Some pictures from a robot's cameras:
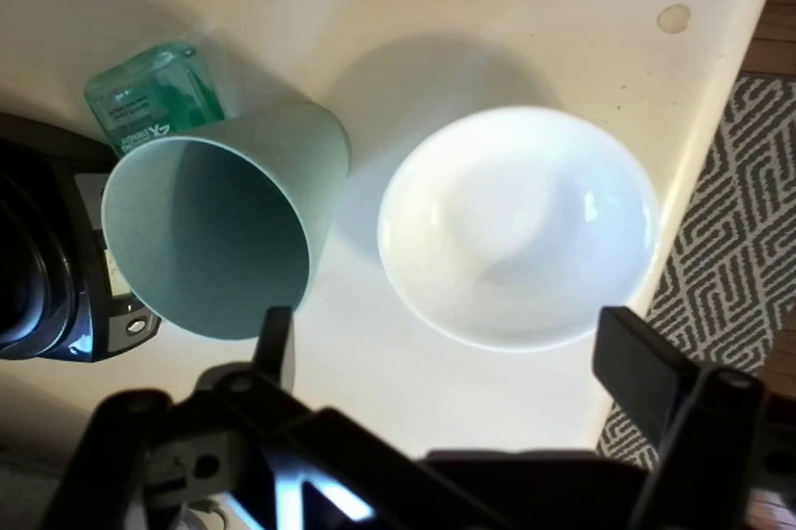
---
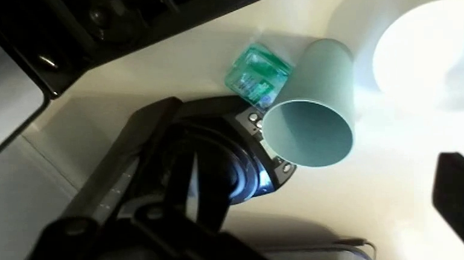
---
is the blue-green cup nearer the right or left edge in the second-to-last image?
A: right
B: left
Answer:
B
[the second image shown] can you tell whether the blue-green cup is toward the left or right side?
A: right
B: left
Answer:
A
